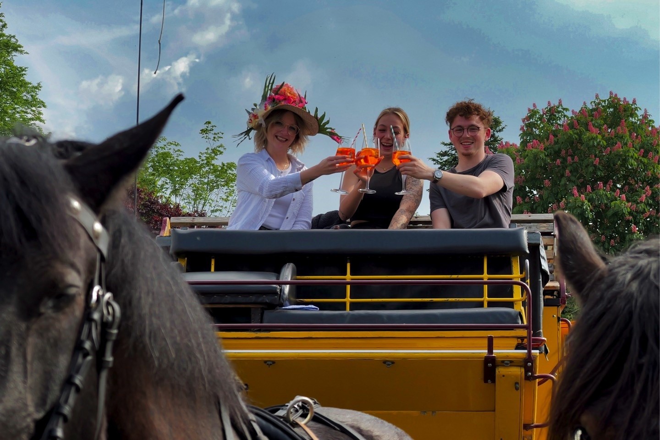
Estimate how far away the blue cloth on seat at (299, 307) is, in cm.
353.9
